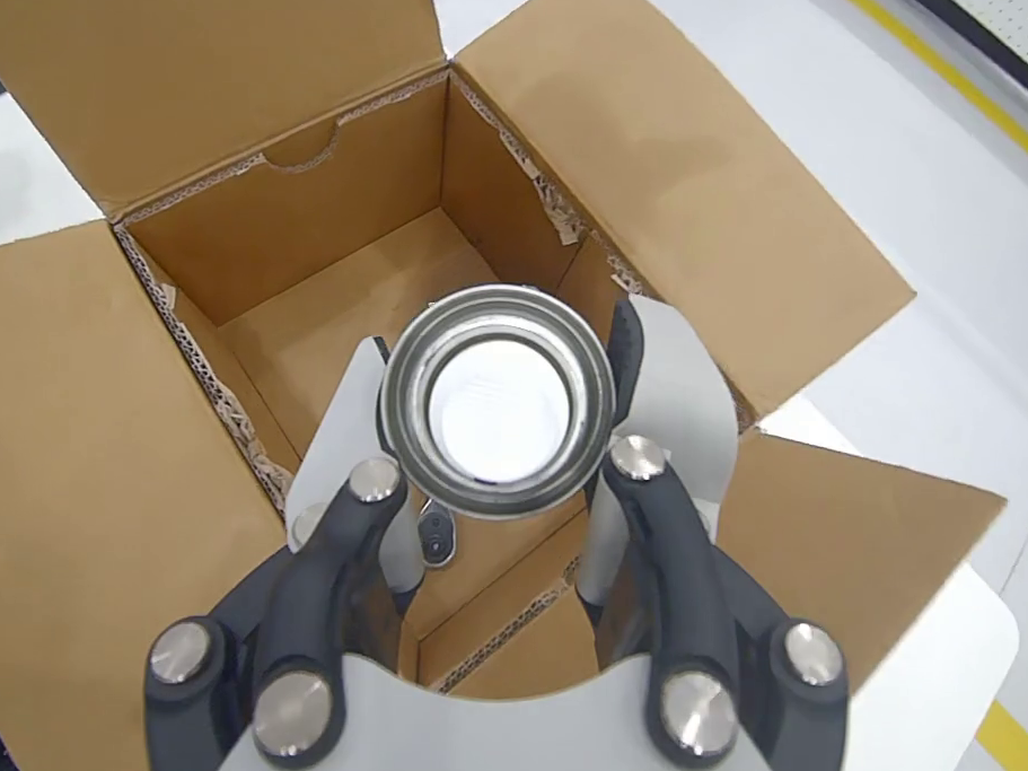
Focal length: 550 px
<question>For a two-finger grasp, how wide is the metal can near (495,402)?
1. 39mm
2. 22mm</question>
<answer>1</answer>
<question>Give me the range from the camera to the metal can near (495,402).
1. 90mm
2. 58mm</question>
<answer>1</answer>
